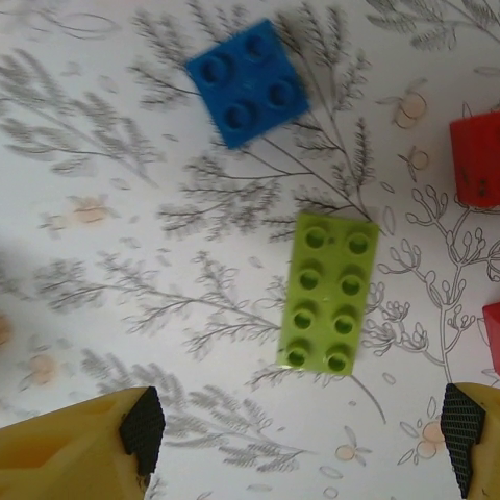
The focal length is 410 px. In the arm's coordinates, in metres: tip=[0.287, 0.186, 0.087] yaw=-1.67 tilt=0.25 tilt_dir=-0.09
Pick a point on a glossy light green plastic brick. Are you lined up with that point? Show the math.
Glossy light green plastic brick: pixel (332, 249)
Where the gripper would land: (300, 312)
Gap right in the image ≈ 0.013 m
Gap up in the image ≈ 0.023 m
Image right, in the arm's axes = (cos(yaw), sin(yaw)) = (cos(-1.67), sin(-1.67)) = (-0.099, -0.995)
Image up, in the arm's axes = (-sin(yaw), cos(yaw)) = (0.995, -0.099)
Move = gap right × image right + gap up × image up = 0.013 × (-0.099, -0.995) + 0.023 × (0.995, -0.099) = (0.022, -0.015) m
New position = tip + move = (0.287, 0.186) + (0.022, -0.015) = (0.309, 0.171) m
Distance to move = √(0.022² + (-0.015)²) = 0.027 m
Lined up (within 0.02 m)? 0.027 ≥ 0.02, so no
